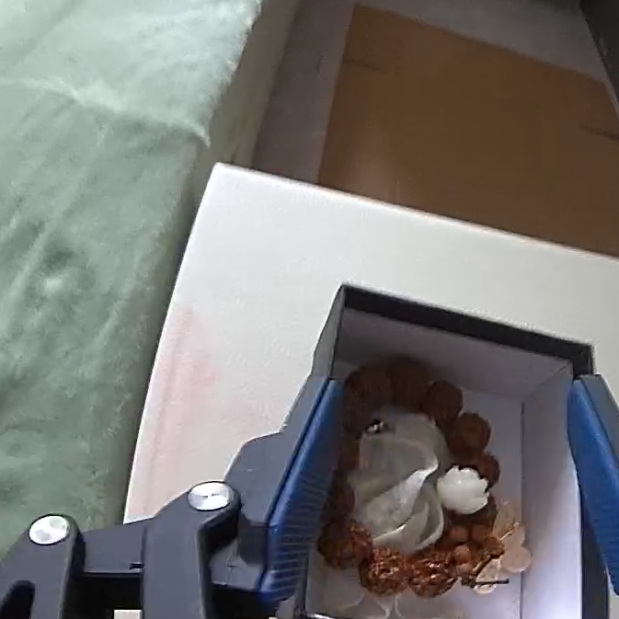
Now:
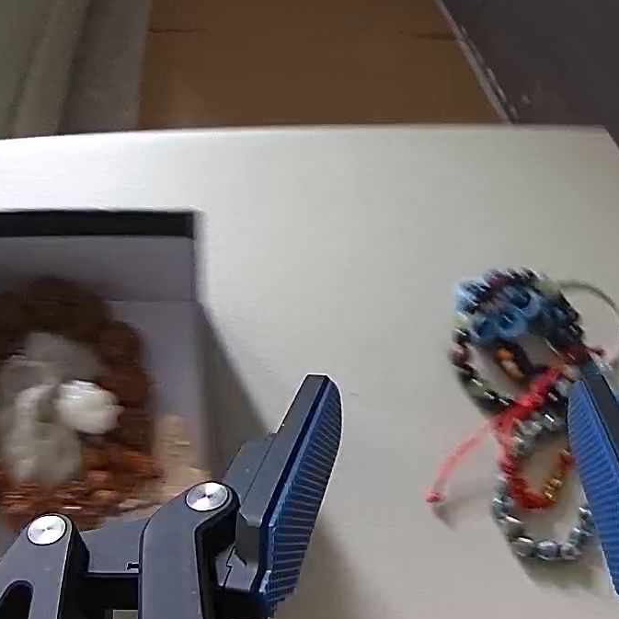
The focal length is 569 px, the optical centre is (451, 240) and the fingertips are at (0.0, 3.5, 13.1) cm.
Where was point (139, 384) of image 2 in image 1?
[489, 470]
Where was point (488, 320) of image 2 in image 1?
out of view
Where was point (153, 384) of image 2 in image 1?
[499, 472]
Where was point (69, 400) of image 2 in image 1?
[456, 484]
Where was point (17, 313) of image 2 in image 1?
[380, 387]
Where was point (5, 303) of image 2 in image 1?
[367, 375]
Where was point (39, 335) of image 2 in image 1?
[397, 410]
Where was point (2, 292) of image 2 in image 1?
[363, 362]
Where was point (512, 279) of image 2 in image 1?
out of view
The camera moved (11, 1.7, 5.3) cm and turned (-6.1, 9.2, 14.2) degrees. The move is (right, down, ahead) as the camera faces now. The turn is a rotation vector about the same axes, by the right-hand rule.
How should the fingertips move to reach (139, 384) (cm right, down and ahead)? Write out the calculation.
Match in image 1: (489, 470)
Lens distortion: too large to triangulate
Depth ≈ 17.3 cm
Right of the camera ≈ -10.9 cm
Down from the camera ≈ 5.0 cm
From the fingertips = (right, down, depth) - fingertips = (-10.9, 5.0, 17.3) - (0.0, 3.5, 13.1) = (-10.9, 1.5, 4.2) cm
Between the fingers? no
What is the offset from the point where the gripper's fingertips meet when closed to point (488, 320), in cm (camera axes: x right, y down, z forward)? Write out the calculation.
Match in image 1: out of view, so can't triangulate
Depth ≈ 24.5 cm
Right of the camera = (x - centre x) * depth / focal length = (488 - 451) * 24.5 / 569 = 1.6 cm
Down from the camera = (y - centre y) * depth / focal length = (320 - 240) * 24.5 / 569 = 3.4 cm
From the fingertips = (right, down, depth) - fingertips = (1.6, 3.4, 24.5) - (0.0, 3.5, 13.1) = (1.6, -0.1, 11.4) cm
Between the fingers? no
